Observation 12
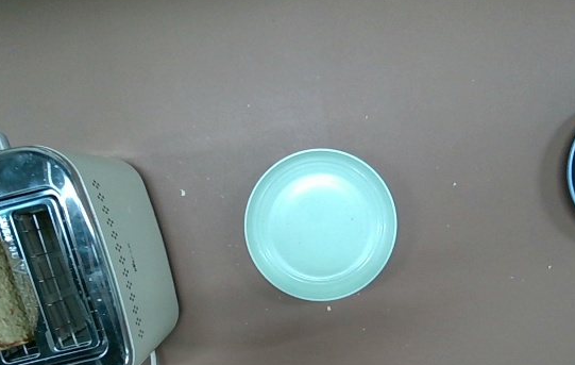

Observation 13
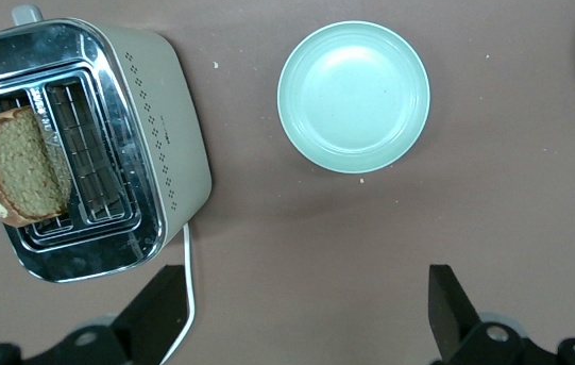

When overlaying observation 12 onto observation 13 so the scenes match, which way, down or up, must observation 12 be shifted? up
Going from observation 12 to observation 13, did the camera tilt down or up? down
